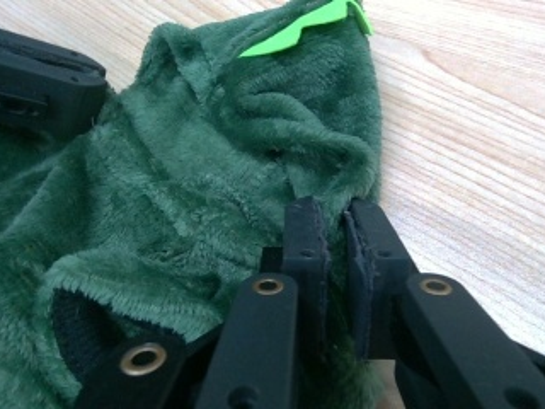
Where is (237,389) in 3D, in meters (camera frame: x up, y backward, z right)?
(-0.024, -0.048, -0.004)

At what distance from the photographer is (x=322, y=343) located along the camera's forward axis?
0.08 metres

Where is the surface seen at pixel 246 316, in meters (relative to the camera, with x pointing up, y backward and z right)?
(-0.019, -0.062, -0.004)

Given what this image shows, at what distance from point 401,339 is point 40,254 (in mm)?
92

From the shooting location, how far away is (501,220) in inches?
4.07

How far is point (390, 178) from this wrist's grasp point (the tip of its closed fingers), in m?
0.03

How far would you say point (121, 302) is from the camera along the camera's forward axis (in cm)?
8.3

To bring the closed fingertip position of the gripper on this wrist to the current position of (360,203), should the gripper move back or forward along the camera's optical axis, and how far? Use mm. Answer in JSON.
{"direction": "back", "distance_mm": 19}

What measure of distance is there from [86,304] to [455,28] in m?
0.15

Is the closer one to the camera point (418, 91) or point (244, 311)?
point (244, 311)

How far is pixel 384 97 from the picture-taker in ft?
0.43

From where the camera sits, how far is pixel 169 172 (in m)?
0.12

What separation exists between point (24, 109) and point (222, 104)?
5.9cm

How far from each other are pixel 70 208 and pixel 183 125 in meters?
0.04

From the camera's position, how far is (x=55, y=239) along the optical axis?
10.5cm

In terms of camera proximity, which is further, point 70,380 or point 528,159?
point 528,159

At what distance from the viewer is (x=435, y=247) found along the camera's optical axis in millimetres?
105

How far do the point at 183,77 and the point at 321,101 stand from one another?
0.06 meters

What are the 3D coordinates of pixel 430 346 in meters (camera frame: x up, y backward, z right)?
(-0.023, -0.057, 0.025)

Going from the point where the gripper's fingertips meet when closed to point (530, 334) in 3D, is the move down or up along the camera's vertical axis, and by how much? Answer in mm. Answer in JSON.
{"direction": "down", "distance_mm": 25}

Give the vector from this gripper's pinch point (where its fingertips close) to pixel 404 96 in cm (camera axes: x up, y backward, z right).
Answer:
(4.7, -1.8, 3.0)

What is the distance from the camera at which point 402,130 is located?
0.12 meters

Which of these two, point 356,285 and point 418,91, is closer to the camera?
point 356,285

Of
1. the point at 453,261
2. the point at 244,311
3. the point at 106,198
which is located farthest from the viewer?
the point at 106,198

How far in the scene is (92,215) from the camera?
12.0cm

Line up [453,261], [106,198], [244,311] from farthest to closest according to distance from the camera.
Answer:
[106,198] → [453,261] → [244,311]
